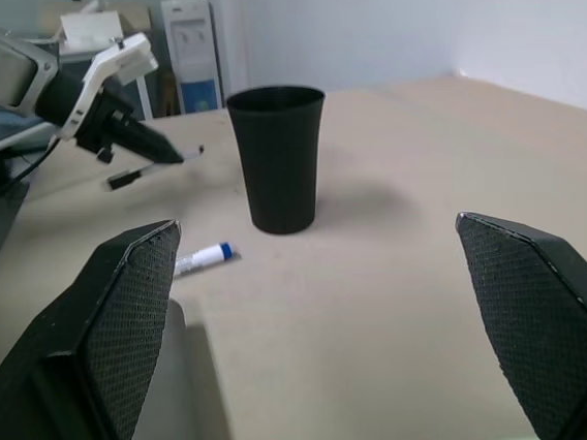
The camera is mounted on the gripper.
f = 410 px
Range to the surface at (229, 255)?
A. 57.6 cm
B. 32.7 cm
B. 32.7 cm

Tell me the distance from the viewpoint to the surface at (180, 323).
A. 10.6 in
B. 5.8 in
A. 10.6 in

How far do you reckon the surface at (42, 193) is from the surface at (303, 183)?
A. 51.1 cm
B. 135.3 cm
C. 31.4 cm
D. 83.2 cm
C. 31.4 cm

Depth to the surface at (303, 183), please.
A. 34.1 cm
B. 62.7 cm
A. 34.1 cm

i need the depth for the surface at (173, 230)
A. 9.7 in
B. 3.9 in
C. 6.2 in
B. 3.9 in

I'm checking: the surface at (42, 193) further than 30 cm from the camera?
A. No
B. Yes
B. Yes

